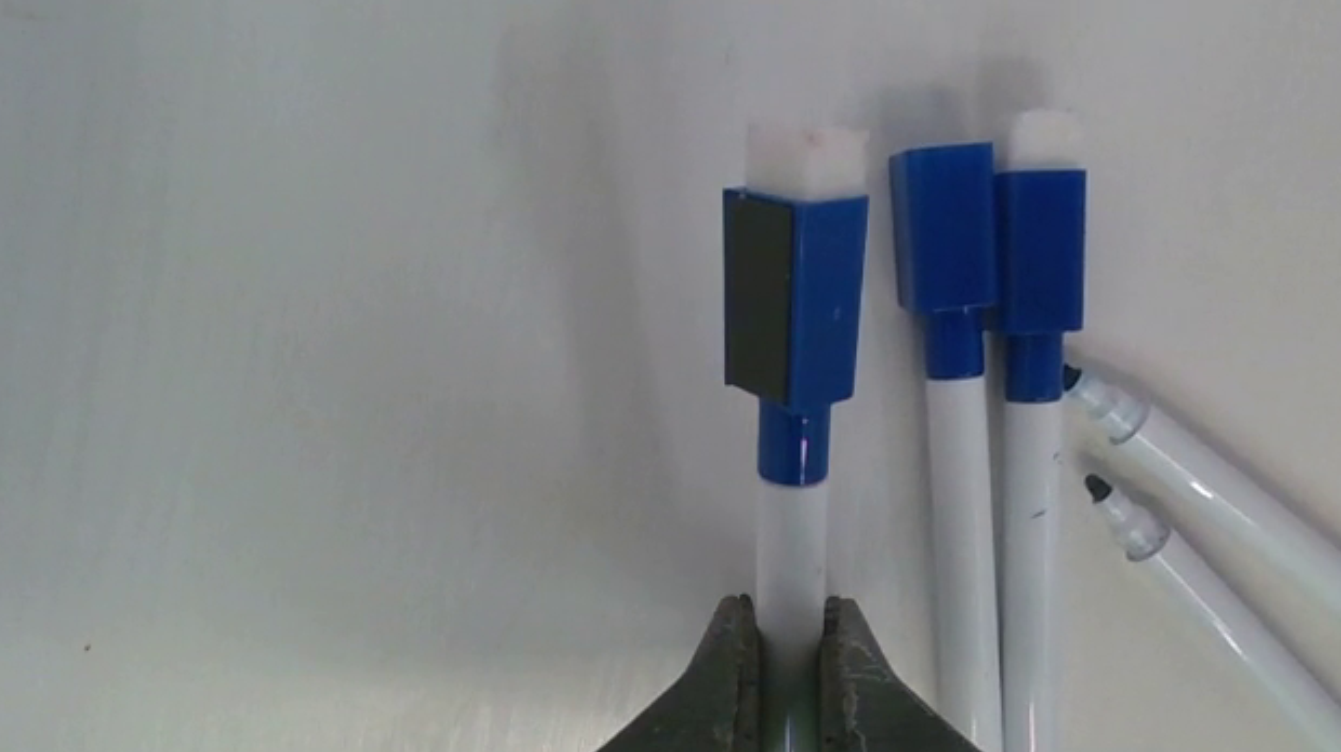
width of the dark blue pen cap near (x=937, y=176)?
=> 1.4 centimeters
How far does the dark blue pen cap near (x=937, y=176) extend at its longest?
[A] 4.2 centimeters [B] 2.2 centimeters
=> B
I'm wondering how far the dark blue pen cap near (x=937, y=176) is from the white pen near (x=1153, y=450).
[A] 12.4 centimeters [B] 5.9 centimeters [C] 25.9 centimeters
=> B
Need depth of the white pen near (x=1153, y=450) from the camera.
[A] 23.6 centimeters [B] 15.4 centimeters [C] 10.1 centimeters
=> B
